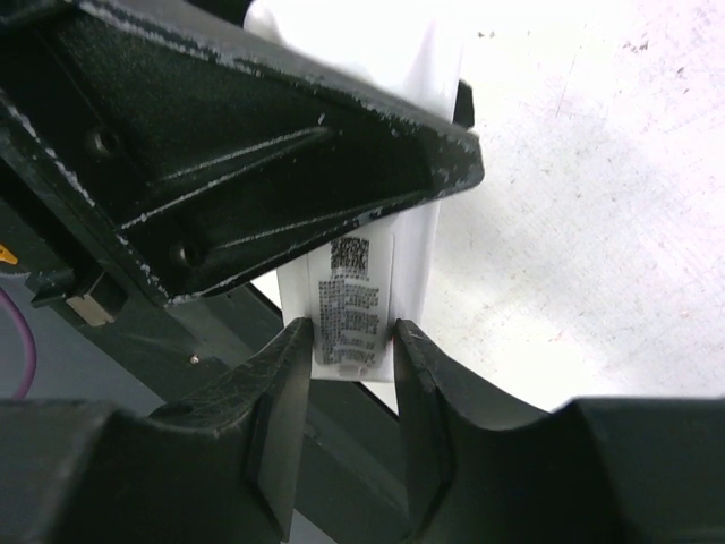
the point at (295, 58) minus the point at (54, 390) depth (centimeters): -29.5
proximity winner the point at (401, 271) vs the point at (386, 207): point at (386, 207)
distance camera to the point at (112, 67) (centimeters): 8.5
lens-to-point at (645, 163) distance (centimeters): 25.2
